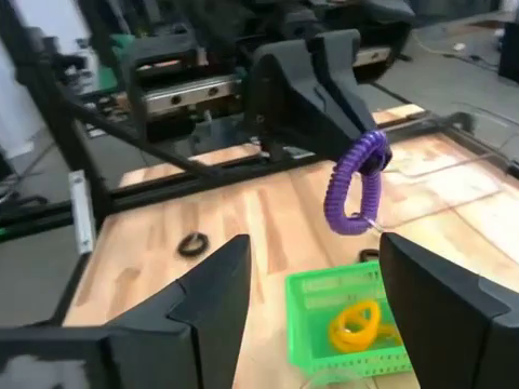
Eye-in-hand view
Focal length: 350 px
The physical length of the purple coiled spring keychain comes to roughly 5.0 cm.
